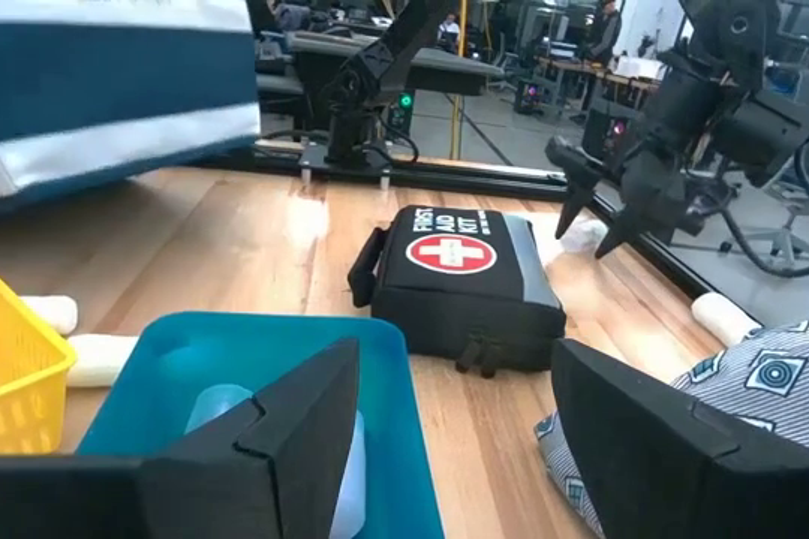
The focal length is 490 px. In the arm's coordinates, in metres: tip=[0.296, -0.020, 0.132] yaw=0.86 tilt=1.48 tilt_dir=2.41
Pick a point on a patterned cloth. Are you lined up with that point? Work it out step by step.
Patterned cloth: pixel (806, 381)
Where the gripper would land if it went straight down: below the picture
Gap right in the picture ≈ 0.158 m
Gap up in the picture ≈ 0.070 m
Picture right, in the arm's axes = (cos(yaw), sin(yaw)) = (cos(0.86), sin(0.86)) = (0.652, 0.758)
Picture up, in the arm's axes = (-sin(yaw), cos(yaw)) = (-0.758, 0.652)
Move = gap right × picture right + gap up × picture up = 0.158 × (0.652, 0.758) + 0.070 × (-0.758, 0.652) = (0.050, 0.165) m
Goal = tip + move = (0.296, -0.020) + (0.050, 0.165) = (0.346, 0.145) m
Length of the move = √(0.050² + 0.165²) = 0.172 m
Lined up (within 0.02 m)? 0.172 ≥ 0.02, so no
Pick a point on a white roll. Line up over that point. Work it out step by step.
White roll: pixel (104, 351)
Where the gripper would land if it went straight down: below the picture
Gap right in the picture ≈ -0.176 m
Gap up in the picture ≈ 0.144 m
Picture right, in the arm's axes = (cos(yaw), sin(yaw)) = (cos(0.86), sin(0.86)) = (0.652, 0.758)
Picture up, in the arm's axes = (-sin(yaw), cos(yaw)) = (-0.758, 0.652)
Move = gap right × picture right + gap up × picture up = -0.176 × (0.652, 0.758) + 0.144 × (-0.758, 0.652) = (-0.224, -0.040) m
Goal = tip + move = (0.296, -0.020) + (-0.224, -0.040) = (0.072, -0.060) m
Length of the move = √((-0.224)² + (-0.040)²) = 0.228 m
Lined up before moving (within 0.02 m)? 0.228 ≥ 0.02, so no
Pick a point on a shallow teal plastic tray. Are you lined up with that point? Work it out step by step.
Shallow teal plastic tray: pixel (201, 351)
Where the gripper would land if it went straight down: below the picture
Gap right in the picture ≈ -0.111 m
Gap up in the picture ≈ 0.124 m
Picture right, in the arm's axes = (cos(yaw), sin(yaw)) = (cos(0.86), sin(0.86)) = (0.652, 0.758)
Picture up, in the arm's axes = (-sin(yaw), cos(yaw)) = (-0.758, 0.652)
Move = gap right × picture right + gap up × picture up = -0.111 × (0.652, 0.758) + 0.124 × (-0.758, 0.652) = (-0.166, -0.003) m
Goal = tip + move = (0.296, -0.020) + (-0.166, -0.003) = (0.130, -0.023) m
Length of the move = √((-0.166)² + (-0.003)²) = 0.166 m
Lined up (within 0.02 m)? 0.166 ≥ 0.02, so no
